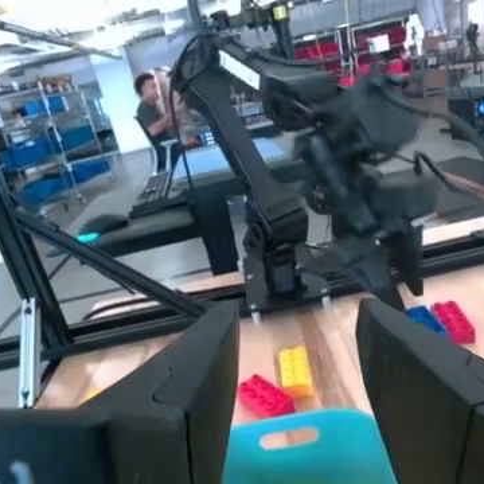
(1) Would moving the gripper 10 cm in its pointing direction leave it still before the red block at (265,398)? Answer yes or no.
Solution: Yes.
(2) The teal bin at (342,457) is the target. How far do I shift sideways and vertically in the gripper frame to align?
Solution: 5.7 cm right; 22.7 cm down.
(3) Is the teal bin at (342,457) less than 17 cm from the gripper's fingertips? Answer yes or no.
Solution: No.
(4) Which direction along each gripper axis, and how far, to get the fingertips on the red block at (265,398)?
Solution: 0.2 cm left; 26.0 cm down; 27.5 cm forward.
